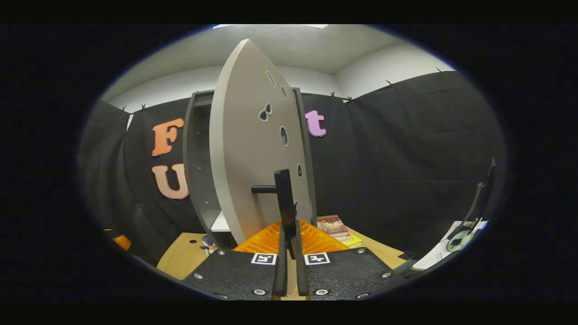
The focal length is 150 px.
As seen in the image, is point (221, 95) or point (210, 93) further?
point (210, 93)

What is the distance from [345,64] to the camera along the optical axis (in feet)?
5.995

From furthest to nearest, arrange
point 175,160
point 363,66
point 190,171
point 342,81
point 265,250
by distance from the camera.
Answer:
point 342,81
point 363,66
point 175,160
point 190,171
point 265,250

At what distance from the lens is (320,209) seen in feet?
3.709

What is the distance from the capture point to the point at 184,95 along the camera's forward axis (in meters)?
1.203

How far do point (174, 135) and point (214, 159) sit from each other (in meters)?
1.081

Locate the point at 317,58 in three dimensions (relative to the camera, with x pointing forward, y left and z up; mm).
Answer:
(1683, -445, 1983)

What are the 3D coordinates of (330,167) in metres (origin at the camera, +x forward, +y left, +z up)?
(1.189, -0.344, -0.015)

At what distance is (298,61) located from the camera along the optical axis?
1729mm

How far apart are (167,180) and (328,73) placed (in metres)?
3.018

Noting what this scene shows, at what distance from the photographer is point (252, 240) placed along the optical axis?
0.094 metres

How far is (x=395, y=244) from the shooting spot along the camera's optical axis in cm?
88.0

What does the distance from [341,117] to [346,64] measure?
1.665 meters

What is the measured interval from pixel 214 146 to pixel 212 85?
6.308 ft

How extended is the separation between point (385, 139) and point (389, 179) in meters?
0.411

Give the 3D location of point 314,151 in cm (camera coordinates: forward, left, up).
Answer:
(115.4, -20.5, 13.6)

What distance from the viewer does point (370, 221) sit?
1.164 m

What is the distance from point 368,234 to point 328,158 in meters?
0.991

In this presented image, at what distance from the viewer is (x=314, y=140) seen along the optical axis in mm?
1165

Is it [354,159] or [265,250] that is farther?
[354,159]

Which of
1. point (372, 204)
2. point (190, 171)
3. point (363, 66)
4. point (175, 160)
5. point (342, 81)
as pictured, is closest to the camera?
point (190, 171)

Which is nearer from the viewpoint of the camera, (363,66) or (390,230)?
(390,230)

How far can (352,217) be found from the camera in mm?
1225
